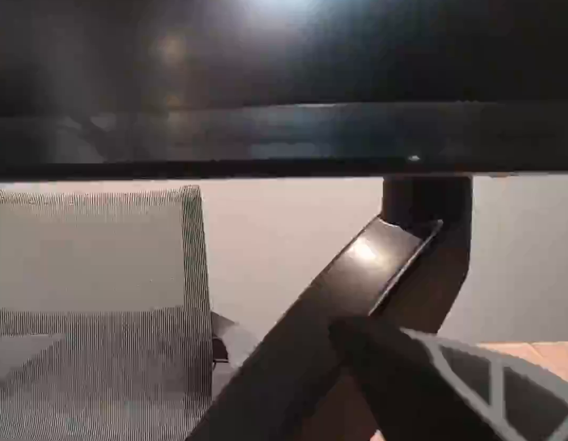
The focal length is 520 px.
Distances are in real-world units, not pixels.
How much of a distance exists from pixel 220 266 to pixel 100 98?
7.869ft

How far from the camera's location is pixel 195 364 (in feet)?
3.193

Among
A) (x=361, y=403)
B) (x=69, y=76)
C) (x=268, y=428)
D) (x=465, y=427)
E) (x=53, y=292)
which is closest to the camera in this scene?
(x=465, y=427)

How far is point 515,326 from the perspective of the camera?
2.438 m

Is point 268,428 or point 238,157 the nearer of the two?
point 238,157

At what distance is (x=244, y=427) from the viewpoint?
200mm

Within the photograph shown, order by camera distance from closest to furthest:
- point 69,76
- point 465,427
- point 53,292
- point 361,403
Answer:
point 465,427, point 69,76, point 361,403, point 53,292

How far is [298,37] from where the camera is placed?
10.8 centimetres

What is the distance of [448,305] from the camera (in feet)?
0.862

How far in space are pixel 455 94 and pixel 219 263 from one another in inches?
94.70

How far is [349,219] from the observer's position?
7.962 ft

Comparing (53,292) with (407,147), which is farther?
(53,292)

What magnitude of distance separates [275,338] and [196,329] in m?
0.784

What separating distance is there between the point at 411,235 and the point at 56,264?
0.839 metres

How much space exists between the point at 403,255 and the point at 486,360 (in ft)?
0.531

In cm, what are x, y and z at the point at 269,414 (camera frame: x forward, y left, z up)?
(20.0, 0.4, -7.4)

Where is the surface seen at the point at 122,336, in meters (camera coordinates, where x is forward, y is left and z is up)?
(0.957, 0.296, -0.227)

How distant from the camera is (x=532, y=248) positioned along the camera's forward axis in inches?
94.35

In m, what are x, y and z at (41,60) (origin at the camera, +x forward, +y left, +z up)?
(0.106, 0.053, 0.036)

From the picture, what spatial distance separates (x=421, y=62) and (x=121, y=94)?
0.064 meters

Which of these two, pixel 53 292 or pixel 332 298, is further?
pixel 53 292

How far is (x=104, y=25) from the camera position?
10.6 cm

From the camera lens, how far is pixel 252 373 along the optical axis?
22.0 cm
